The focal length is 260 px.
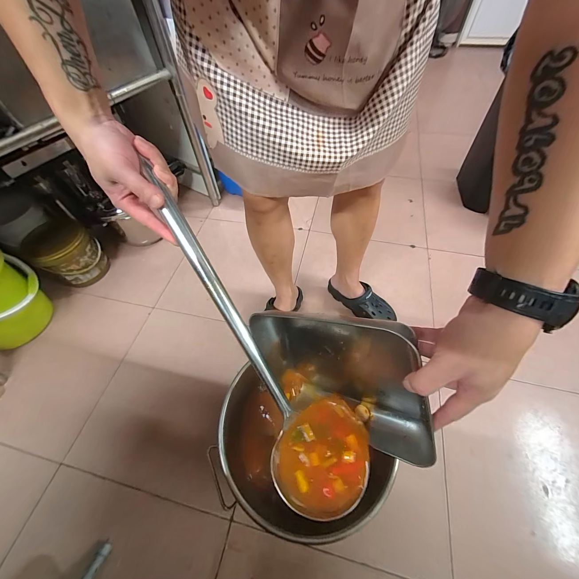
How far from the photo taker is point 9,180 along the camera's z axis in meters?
0.87

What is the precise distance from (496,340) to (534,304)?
3.6 centimetres

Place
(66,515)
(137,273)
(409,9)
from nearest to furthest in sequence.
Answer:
1. (409,9)
2. (66,515)
3. (137,273)

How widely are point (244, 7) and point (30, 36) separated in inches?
9.32

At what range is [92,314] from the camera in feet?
3.21

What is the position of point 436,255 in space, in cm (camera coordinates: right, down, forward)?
(58.1, -13.6, 101.7)

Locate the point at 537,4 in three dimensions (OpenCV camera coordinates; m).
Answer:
(0.181, -0.209, 0.188)

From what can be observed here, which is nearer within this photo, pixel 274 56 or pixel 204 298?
pixel 274 56

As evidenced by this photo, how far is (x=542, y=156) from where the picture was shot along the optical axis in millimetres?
184

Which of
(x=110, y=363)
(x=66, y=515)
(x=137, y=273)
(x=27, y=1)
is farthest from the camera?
(x=137, y=273)

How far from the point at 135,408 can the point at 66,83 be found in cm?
83.2

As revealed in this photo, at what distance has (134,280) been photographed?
102.6cm

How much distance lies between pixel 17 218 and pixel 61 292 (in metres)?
0.32

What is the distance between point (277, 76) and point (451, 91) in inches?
82.01

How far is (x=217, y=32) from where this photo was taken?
33.4 cm

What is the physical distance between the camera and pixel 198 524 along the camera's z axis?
24.39 inches

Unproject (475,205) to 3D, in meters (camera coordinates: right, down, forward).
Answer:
(0.799, -0.363, 1.104)

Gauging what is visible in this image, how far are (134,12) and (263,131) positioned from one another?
710mm

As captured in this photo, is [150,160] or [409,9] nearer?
[150,160]

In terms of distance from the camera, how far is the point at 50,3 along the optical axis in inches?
9.81

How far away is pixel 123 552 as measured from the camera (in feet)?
1.98

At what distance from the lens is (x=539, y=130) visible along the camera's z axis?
0.18 metres

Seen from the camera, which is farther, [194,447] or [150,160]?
[194,447]
